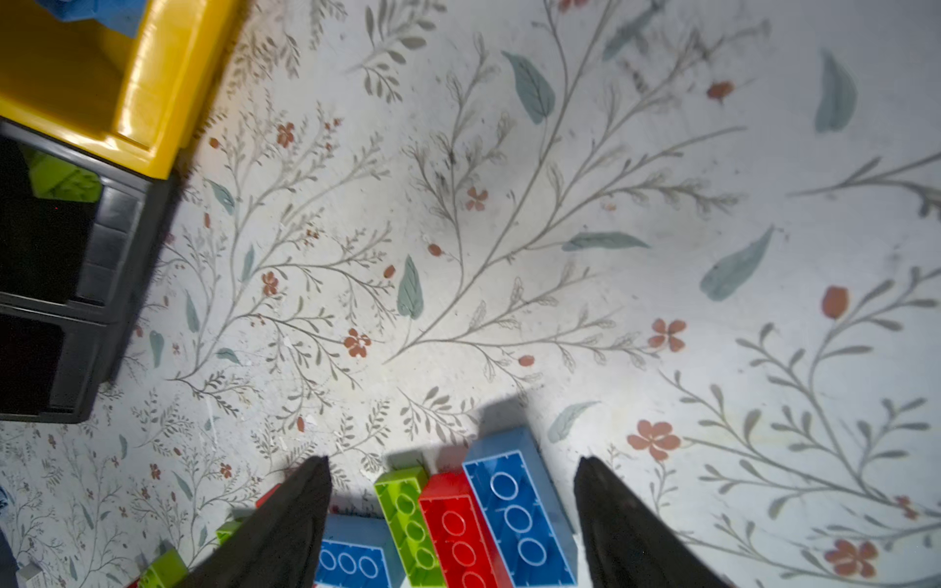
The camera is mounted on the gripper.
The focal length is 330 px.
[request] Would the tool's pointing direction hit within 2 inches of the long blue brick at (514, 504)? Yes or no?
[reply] no
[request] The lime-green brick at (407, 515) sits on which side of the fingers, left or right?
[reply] left
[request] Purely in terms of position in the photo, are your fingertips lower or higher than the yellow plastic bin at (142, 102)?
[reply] lower
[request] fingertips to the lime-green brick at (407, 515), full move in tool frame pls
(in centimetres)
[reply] 3.0 left, 11.0 down, 5.5 forward
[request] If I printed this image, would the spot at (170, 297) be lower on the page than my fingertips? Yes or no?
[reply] no
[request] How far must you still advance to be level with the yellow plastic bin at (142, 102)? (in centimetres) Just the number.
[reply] 14.4
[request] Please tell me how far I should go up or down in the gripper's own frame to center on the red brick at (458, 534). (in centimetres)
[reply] 9.5 down
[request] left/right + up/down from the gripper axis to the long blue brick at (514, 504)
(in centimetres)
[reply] 2.7 right, 6.8 down
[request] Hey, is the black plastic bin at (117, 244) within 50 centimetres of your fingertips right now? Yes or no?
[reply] yes
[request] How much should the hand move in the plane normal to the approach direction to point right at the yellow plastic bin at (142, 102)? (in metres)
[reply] 0.177 left, 0.093 up
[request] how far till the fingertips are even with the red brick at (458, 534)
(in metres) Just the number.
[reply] 0.037
